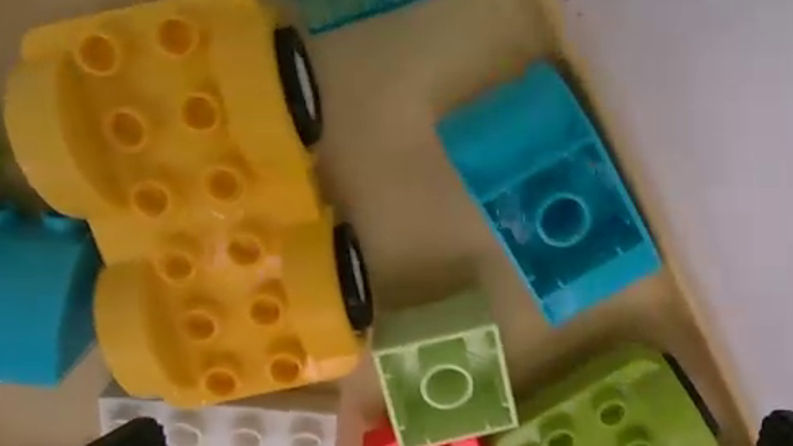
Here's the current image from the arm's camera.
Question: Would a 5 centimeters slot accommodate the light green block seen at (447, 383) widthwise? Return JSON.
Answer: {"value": true}

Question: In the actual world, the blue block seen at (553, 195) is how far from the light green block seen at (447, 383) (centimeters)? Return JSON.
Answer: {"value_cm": 5.7}

